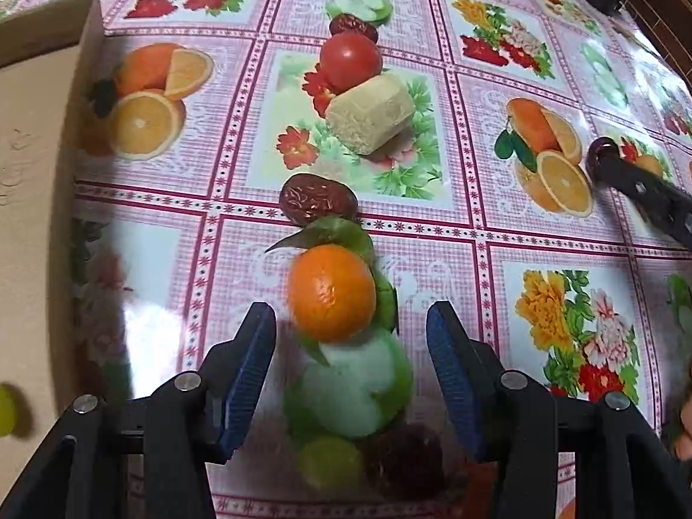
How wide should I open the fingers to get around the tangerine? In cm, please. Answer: ~3.0 cm.
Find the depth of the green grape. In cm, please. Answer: ~10.1 cm.
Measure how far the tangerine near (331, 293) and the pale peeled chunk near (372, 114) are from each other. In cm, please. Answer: ~8.4 cm.
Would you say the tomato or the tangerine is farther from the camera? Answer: The tomato.
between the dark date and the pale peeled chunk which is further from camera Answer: The pale peeled chunk.
